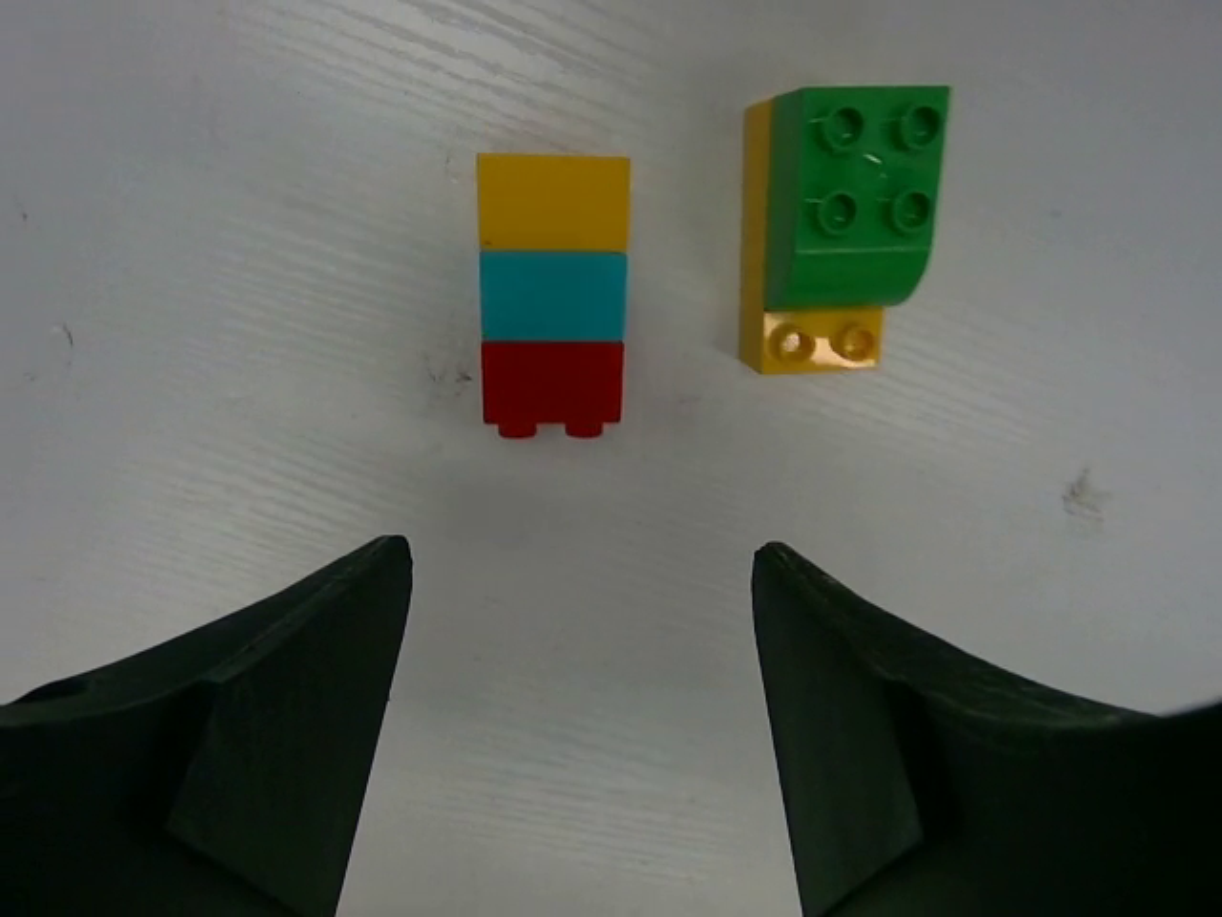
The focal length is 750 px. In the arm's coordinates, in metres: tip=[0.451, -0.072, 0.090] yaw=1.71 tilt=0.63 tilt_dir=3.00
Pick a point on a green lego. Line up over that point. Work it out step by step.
Green lego: at (854, 170)
Spot straight below the gripper: (540, 468)
Gap right in the picture ≈ 0.063 m
Gap up in the picture ≈ 0.075 m
Picture right, in the arm's axes = (cos(yaw), sin(yaw)) = (cos(1.71), sin(1.71)) = (-0.139, 0.990)
Picture up, in the arm's axes = (-sin(yaw), cos(yaw)) = (-0.990, -0.139)
Move = gap right × picture right + gap up × picture up = 0.063 × (-0.139, 0.990) + 0.075 × (-0.990, -0.139) = (-0.083, 0.052) m
Goal = tip + move = (0.451, -0.072) + (-0.083, 0.052) = (0.368, -0.020) m
Length of the move = √((-0.083)² + 0.052²) = 0.098 m
Lined up to begin with (within 0.02 m)? 0.098 ≥ 0.02, so no
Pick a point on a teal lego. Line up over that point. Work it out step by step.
Teal lego: at (537, 295)
Spot straight below the gripper: (540, 468)
Gap right in the picture ≈ -0.003 m
Gap up in the picture ≈ 0.049 m
Picture right, in the arm's axes = (cos(yaw), sin(yaw)) = (cos(1.71), sin(1.71)) = (-0.139, 0.990)
Picture up, in the arm's axes = (-sin(yaw), cos(yaw)) = (-0.990, -0.139)
Move = gap right × picture right + gap up × picture up = -0.003 × (-0.139, 0.990) + 0.049 × (-0.990, -0.139) = (-0.048, -0.010) m
Goal = tip + move = (0.451, -0.072) + (-0.048, -0.010) = (0.403, -0.082) m
Length of the move = √((-0.048)² + (-0.010)²) = 0.049 m
Lined up to begin with (within 0.02 m)? 0.049 ≥ 0.02, so no
